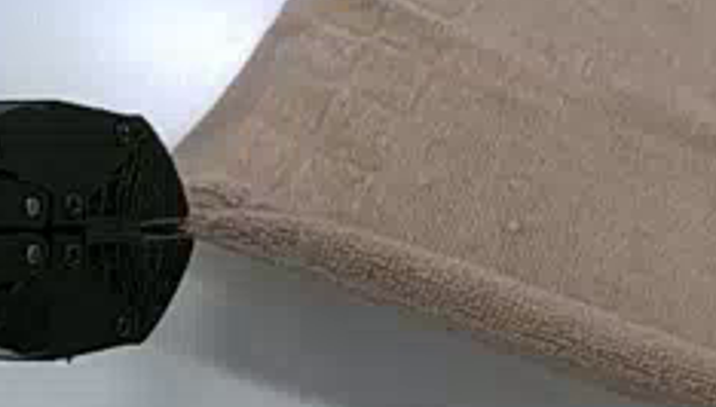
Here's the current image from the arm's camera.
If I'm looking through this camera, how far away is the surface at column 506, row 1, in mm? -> ~319 millimeters
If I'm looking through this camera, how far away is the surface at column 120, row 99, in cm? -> ~27.1 centimeters
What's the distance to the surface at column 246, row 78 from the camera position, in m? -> ~0.284 meters
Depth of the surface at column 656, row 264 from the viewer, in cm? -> ~25.0 centimeters
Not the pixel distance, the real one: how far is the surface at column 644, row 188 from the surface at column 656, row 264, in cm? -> ~3.5 centimeters
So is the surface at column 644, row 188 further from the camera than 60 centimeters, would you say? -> nope
